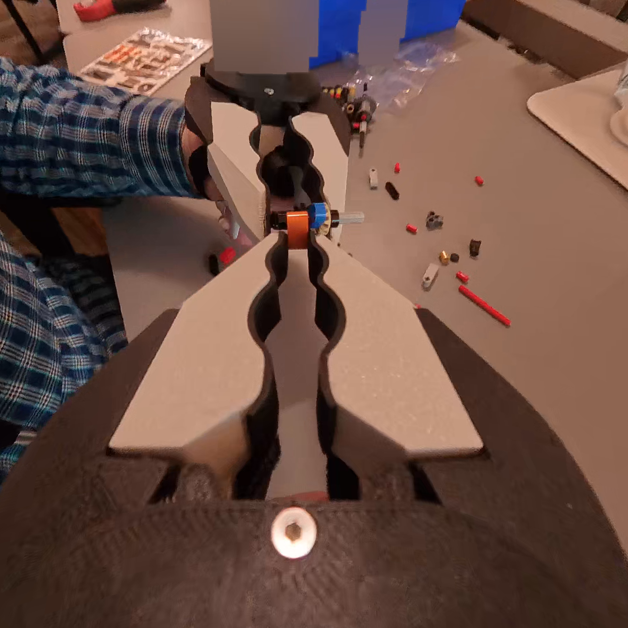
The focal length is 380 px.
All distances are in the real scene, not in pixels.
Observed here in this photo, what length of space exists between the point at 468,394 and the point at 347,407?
24mm

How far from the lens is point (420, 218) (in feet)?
1.208

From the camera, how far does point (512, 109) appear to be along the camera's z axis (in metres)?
0.438

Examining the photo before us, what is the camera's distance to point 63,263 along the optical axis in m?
0.432

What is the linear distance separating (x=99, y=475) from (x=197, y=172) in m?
0.193

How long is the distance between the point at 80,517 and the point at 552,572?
0.207 feet

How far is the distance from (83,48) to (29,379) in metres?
0.590

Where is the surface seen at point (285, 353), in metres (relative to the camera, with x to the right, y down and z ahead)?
(-0.024, 0.028, 0.310)

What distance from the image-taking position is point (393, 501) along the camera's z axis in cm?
5.7

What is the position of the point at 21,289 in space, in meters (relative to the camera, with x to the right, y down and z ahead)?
(-0.223, -0.021, 0.277)

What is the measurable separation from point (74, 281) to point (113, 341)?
102 millimetres

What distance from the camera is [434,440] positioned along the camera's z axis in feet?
0.226

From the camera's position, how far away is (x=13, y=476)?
6.0 cm

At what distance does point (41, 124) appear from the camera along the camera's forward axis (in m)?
0.301

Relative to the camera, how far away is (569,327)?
312mm

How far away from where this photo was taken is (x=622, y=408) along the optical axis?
0.283 meters

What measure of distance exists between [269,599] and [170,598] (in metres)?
0.011

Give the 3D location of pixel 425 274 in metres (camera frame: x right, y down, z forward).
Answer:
(0.095, -0.038, 0.329)
